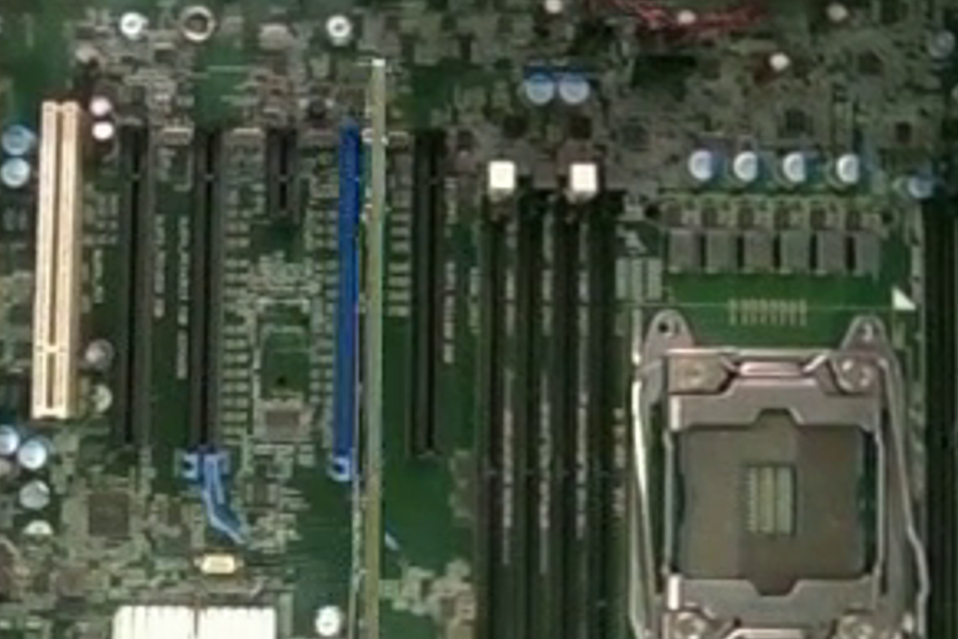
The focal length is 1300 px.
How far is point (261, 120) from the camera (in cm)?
36.6
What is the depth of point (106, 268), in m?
0.36
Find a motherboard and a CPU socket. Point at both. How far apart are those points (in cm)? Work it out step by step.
Motherboard: pixel (551, 350), depth ≈ 36.0 cm
CPU socket: pixel (778, 545), depth ≈ 35.5 cm
Gap across the image ≈ 8.2 cm
Depth gap = 36.0 - 35.5 = 0.5 cm
Straight-line distance = √(gap across the image² + depth gap²) = √(8.2² + 0.5²) = 8.2 cm
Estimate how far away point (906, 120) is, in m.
0.36
